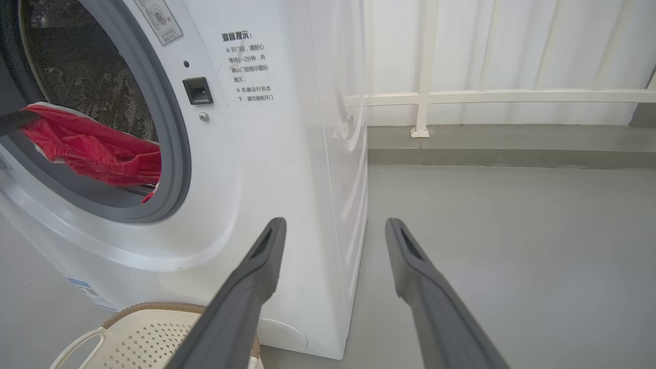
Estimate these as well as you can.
the surface at [118, 323] depth (from camera) (cm) = 41
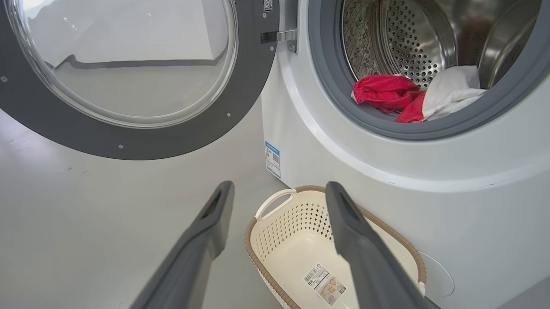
the surface at [193, 272] depth (from camera) (cm) = 7
